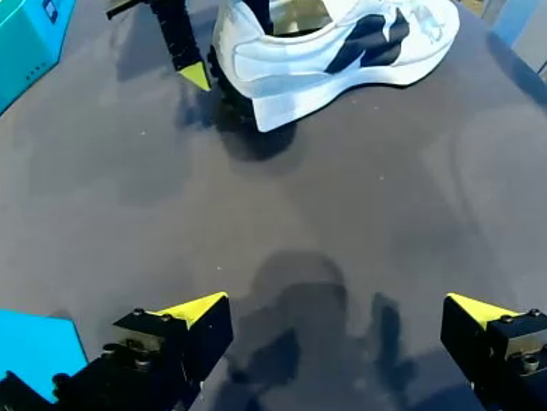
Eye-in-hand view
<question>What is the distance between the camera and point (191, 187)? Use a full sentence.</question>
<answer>The photo places point (191, 187) at a depth of 256mm.</answer>
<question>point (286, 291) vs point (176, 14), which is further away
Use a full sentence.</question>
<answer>Ranking point (286, 291) and point (176, 14) by depth, the farther comes out as point (286, 291).</answer>
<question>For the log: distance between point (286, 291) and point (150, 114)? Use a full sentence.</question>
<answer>Point (286, 291) and point (150, 114) are 227mm apart.</answer>
